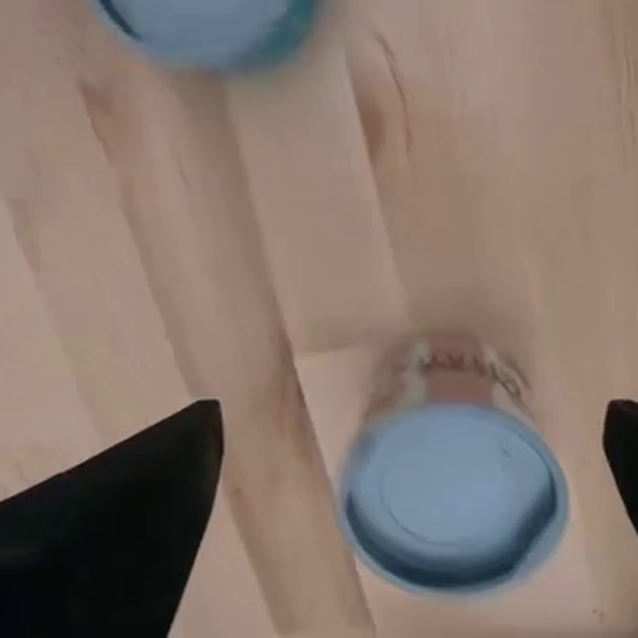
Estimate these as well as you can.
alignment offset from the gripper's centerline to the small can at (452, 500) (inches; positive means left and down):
[-0.5, 2.0]
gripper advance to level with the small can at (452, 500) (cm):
4.2
